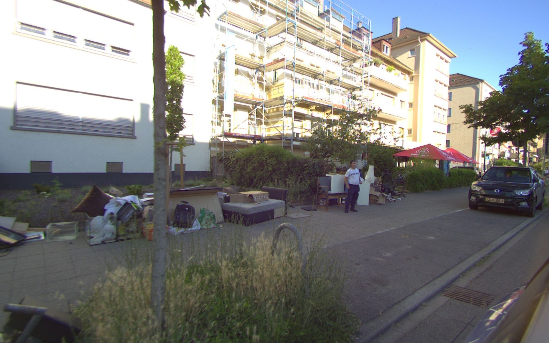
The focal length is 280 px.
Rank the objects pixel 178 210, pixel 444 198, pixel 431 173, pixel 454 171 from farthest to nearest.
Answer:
1. pixel 454 171
2. pixel 431 173
3. pixel 444 198
4. pixel 178 210

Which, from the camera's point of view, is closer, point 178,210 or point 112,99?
point 178,210

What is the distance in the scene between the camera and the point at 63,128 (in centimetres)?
1005

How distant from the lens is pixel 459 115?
4992cm

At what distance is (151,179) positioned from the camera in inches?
471

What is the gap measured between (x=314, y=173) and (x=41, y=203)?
297 inches

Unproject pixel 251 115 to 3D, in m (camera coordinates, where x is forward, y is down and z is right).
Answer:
(17.84, -3.17, -1.23)

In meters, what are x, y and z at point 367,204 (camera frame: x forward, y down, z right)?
(10.03, 1.22, 3.41)

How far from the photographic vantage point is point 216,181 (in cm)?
1294

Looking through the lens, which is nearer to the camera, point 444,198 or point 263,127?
point 444,198

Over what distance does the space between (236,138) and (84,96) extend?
784cm

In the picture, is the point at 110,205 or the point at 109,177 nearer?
the point at 110,205

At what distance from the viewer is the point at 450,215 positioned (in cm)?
849

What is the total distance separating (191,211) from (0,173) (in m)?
7.63

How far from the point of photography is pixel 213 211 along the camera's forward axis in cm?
614

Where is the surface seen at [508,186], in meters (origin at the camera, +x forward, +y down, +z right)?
(9.14, 0.58, 7.65)

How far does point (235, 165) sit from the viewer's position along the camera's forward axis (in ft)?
44.1

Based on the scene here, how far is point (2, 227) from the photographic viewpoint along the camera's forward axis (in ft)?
15.0

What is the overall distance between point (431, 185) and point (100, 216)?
16.8m

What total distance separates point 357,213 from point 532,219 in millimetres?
5357

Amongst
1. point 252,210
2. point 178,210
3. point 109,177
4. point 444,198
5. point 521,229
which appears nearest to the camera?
point 178,210

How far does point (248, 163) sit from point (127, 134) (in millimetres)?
5042

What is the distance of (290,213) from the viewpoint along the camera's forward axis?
7924 mm
